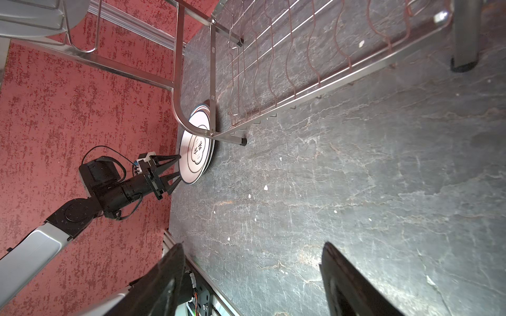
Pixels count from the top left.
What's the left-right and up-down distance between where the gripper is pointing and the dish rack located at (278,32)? 5.1 centimetres to the right and 13.1 centimetres up.
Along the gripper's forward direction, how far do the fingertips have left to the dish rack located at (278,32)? About 33.4 centimetres along the axis.
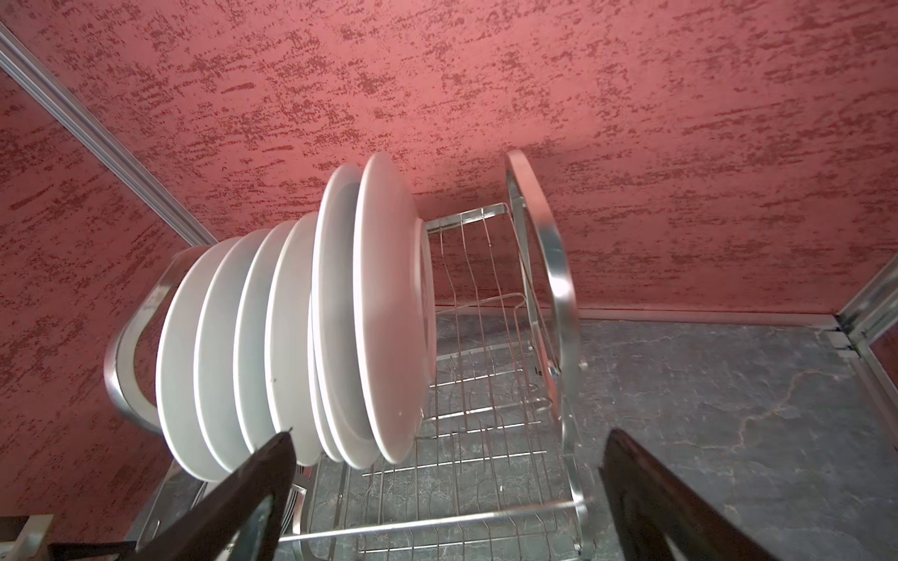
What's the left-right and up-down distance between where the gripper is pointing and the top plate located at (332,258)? 5.9 centimetres to the left and 2.2 centimetres up.
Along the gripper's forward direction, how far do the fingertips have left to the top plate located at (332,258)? About 8.7 centimetres along the axis.
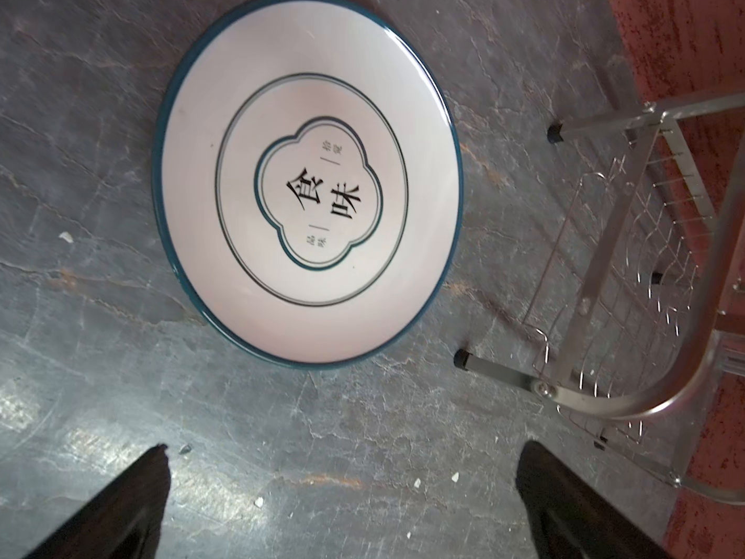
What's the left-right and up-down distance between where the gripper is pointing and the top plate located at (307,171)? 2.2 centimetres to the left and 3.7 centimetres up.
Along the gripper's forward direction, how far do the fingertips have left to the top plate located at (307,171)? About 15.1 centimetres along the axis.
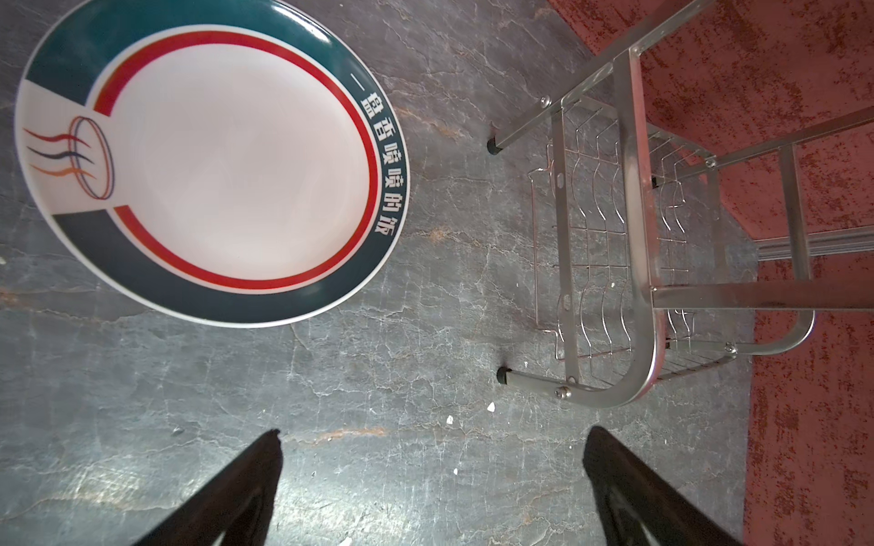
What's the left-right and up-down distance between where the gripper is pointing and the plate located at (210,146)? 13.8 centimetres to the left and 6.7 centimetres up.
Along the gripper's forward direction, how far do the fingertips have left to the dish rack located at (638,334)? About 9.1 centimetres along the axis.
